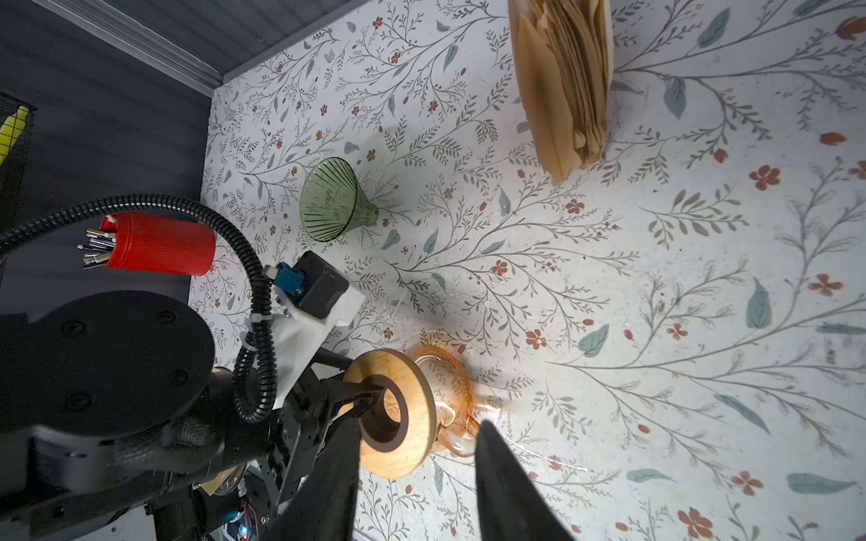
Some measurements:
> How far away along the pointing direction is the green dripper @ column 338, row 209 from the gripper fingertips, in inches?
13.3 inches
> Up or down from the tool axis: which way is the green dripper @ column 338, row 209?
Down
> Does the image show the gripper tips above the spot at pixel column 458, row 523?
Yes
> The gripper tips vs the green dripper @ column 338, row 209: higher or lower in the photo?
Lower
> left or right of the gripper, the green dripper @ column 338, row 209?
Left
